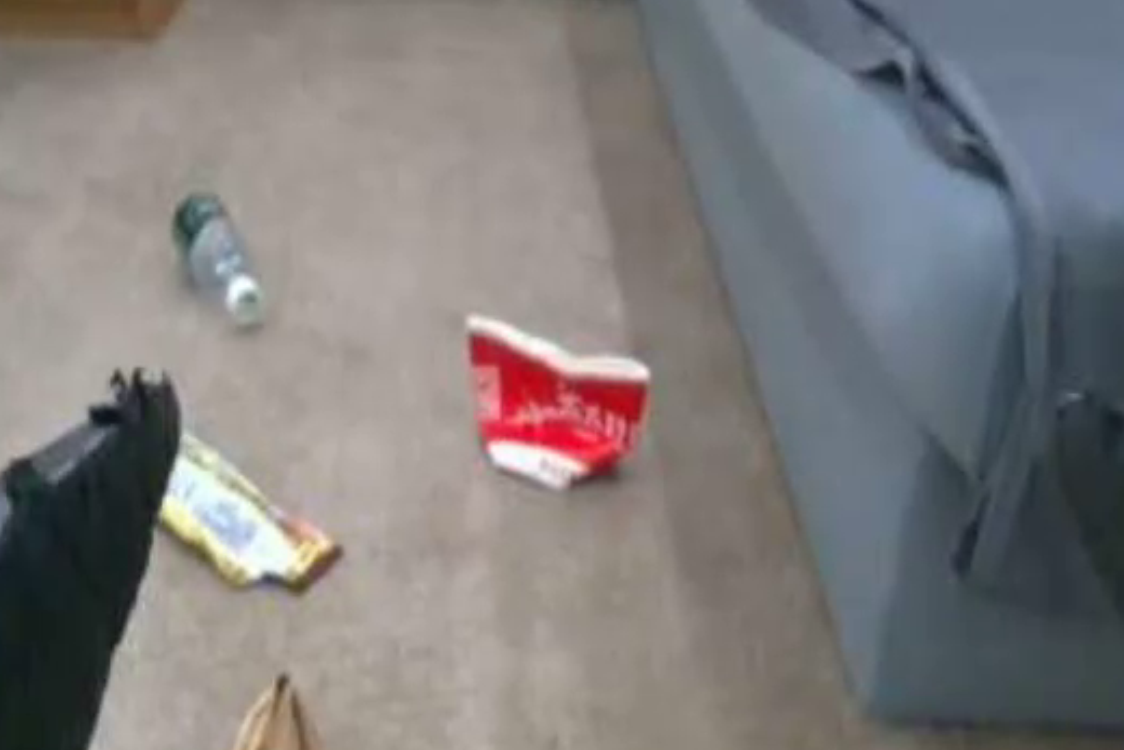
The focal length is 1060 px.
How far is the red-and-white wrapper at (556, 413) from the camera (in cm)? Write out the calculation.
Physical span ≈ 14.6 cm
Endpoints: (477, 390), (639, 437)
Span in the image = √((639 - 477)² + (437 - 390)²) = 169 px
Distance from the camera = focal length · physical span / span in the image = 1060 · 14.6 / 169 = 91.6 cm
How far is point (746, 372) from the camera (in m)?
1.04
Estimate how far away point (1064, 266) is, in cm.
51.6
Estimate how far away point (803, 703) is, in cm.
72.8
